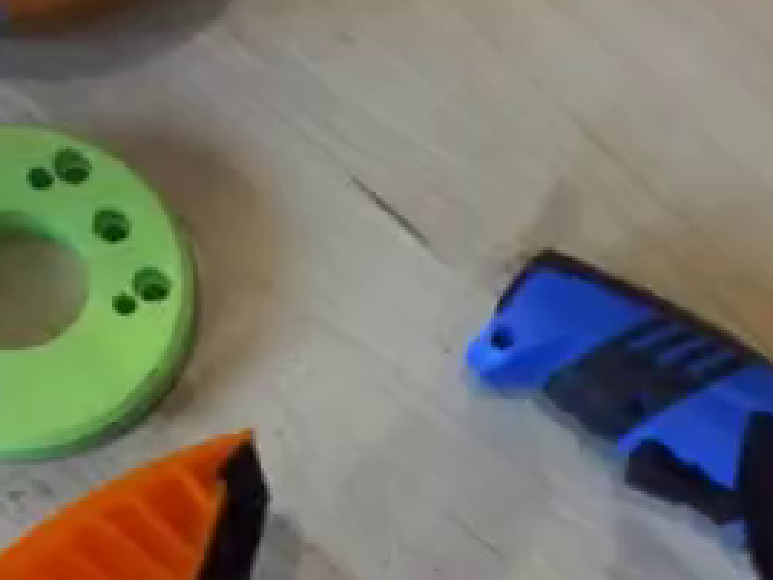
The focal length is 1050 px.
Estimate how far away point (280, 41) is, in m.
0.334
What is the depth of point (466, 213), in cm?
33.3
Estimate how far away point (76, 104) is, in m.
0.313
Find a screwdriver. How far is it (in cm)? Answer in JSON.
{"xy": [716, 420], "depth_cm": 27.7}
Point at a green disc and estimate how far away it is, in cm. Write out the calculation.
Pixel: (10, 288)
Endpoints: (8, 127), (8, 455)
Size in pixels = 455 - 127 = 328 px
Real size ~ 9.1 cm
Distance = focal length * real size / size in pixels = 1050 * 9.1 / 328 = 29.1 cm
